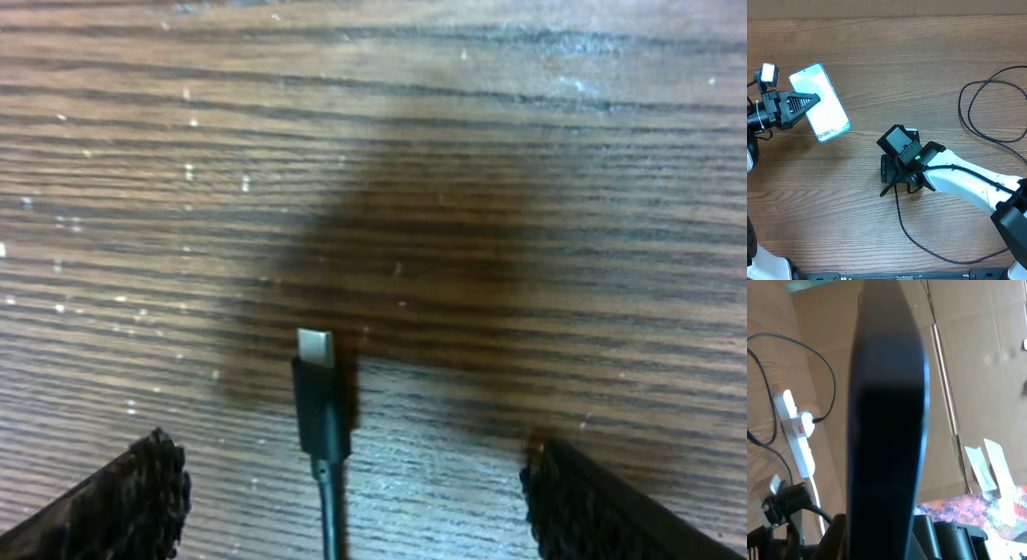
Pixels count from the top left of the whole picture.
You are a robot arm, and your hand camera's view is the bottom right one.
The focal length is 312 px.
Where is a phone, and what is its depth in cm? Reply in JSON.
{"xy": [884, 411], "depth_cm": 4.7}
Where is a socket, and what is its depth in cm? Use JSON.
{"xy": [794, 426], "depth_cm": 66.9}
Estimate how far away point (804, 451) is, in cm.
71.7
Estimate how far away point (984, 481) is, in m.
1.097
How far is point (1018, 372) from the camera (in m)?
1.028
